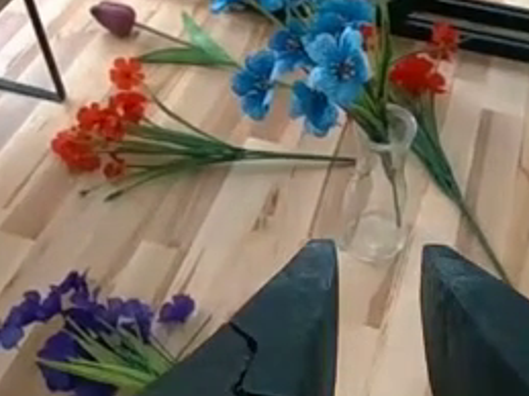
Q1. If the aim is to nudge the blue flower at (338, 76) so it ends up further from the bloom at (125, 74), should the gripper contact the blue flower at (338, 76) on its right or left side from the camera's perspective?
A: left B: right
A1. A

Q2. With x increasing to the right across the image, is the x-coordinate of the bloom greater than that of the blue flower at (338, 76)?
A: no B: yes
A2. A

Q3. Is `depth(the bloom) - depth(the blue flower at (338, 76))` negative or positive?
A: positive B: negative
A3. A

